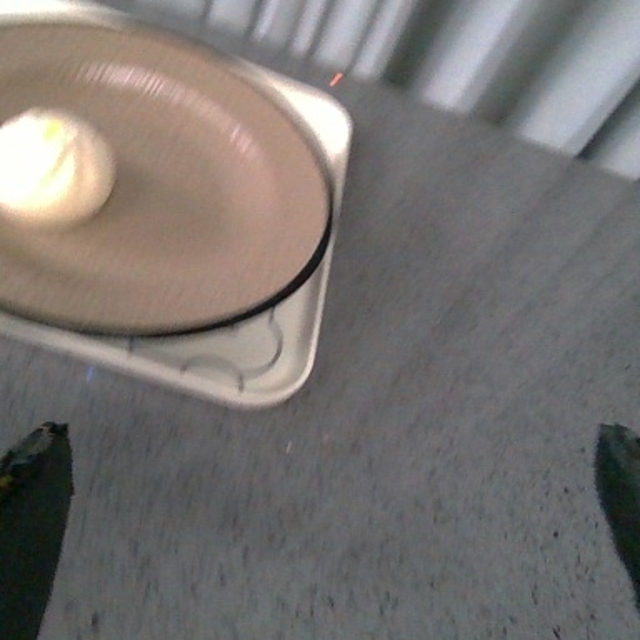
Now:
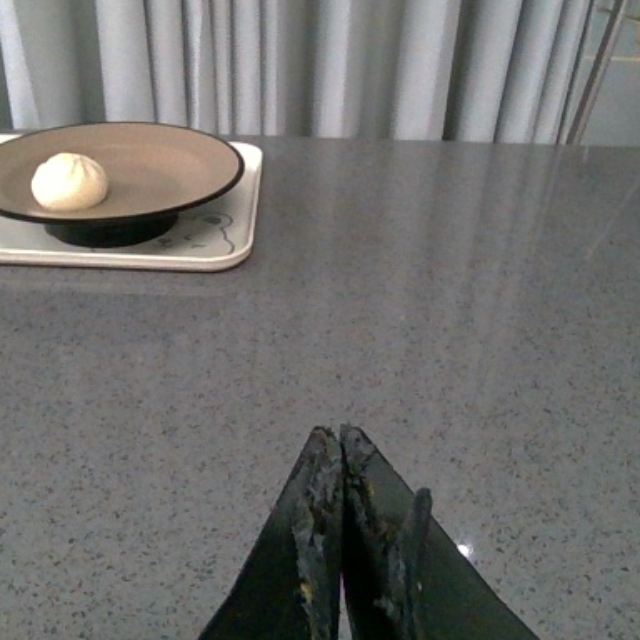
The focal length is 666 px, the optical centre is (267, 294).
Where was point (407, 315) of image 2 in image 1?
[511, 583]
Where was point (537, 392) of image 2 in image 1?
out of view
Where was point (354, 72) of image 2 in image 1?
[509, 32]
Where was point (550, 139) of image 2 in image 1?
out of view
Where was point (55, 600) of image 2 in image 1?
out of view
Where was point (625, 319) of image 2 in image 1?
out of view
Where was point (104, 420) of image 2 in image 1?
out of view
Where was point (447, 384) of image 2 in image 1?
out of view
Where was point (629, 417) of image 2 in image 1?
out of view
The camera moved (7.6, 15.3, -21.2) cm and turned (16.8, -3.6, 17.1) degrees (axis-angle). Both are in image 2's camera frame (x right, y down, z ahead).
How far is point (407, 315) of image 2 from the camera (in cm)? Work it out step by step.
Match in image 1: (511, 583)
Lens distortion: small
With the camera's turn undone = (511, 583) rotated by (-16.8, 3.6, -17.1) degrees = (733, 750)
Shift in y = 750 - 315 = 435 px
Pixels from centre = 750 - 294 = 456 px
Depth = (focal length × move down - pixels from centre × move ahead) / shift = (666 × 15.3 - 456 × (-21.2)) / 435 = (10189.8 - (-9667.2)) / 435 = 19857 / 435 = 45.6 cm
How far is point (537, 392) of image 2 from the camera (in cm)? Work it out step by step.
Match in image 1: out of view, so can't triangulate
Depth ≈ 38.4 cm
